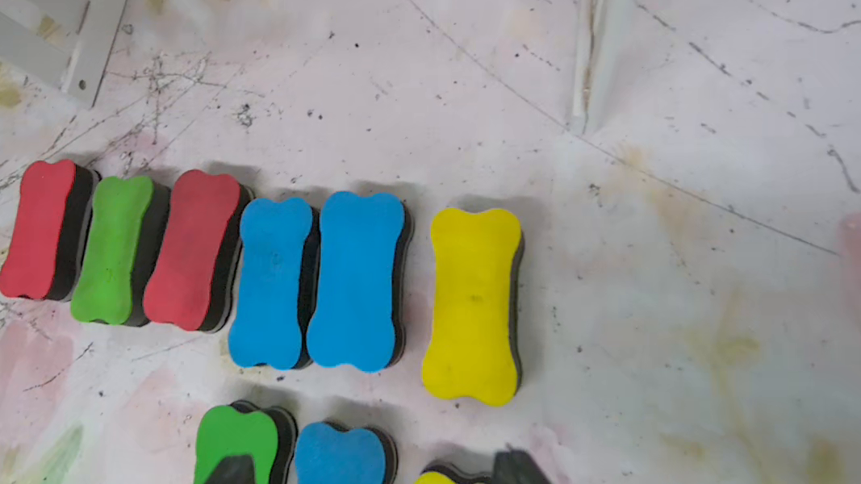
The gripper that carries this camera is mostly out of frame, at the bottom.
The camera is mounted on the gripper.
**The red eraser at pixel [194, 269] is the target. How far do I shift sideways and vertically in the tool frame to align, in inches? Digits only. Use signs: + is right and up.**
-3.3, -2.6

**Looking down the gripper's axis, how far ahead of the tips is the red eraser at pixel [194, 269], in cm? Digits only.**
14.9

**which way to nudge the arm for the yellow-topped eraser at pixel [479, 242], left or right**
right

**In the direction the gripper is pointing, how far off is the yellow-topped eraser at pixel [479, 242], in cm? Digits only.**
12.3

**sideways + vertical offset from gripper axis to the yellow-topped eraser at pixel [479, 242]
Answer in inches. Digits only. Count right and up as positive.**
1.7, -1.3

